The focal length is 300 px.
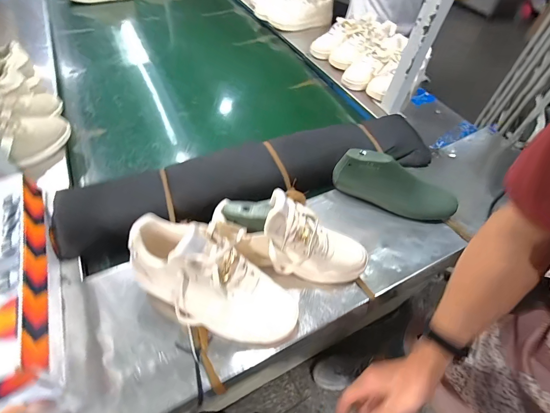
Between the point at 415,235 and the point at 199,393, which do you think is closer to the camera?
the point at 199,393

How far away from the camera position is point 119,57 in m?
0.993

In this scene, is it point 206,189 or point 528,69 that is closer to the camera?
point 206,189

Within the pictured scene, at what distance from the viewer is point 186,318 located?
0.437 metres

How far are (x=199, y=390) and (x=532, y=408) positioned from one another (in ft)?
1.502

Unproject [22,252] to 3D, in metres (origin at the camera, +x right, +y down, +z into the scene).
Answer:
(-0.329, 0.059, 0.390)

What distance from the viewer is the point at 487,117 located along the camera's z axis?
47.32 inches

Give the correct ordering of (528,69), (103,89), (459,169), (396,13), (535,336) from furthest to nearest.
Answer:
(396,13)
(528,69)
(103,89)
(459,169)
(535,336)

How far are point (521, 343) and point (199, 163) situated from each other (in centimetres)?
60.4

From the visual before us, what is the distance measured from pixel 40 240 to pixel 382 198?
1.970 ft

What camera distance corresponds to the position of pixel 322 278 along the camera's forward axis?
20.05 inches

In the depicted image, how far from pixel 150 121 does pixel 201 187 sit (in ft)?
1.131

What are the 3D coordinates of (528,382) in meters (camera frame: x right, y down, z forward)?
(0.342, 0.237, 0.404)

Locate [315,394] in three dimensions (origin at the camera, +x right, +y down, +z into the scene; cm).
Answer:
(14.0, 65.4, 104.2)

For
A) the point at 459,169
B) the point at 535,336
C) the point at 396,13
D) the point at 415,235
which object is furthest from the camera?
the point at 396,13

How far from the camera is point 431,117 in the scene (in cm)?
86.9

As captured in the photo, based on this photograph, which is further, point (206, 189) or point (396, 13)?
point (396, 13)

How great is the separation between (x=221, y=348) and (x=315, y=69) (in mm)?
903

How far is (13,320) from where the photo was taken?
0.333 m

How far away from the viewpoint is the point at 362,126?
734 mm

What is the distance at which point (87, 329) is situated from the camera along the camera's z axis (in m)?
0.472

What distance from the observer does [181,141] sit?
77.9cm

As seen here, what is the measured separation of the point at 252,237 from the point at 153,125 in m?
0.523
